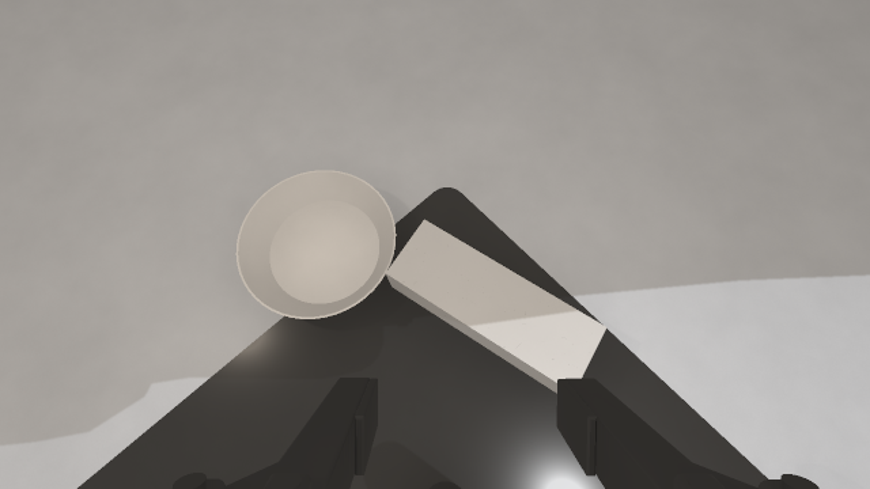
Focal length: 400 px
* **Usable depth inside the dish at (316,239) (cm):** 2.0
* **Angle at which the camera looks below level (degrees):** 70
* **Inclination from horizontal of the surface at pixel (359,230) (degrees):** 0
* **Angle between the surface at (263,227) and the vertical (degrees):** 33
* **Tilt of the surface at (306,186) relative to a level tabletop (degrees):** 58
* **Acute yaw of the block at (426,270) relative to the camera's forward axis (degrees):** 55
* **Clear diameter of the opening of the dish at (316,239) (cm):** 10.4
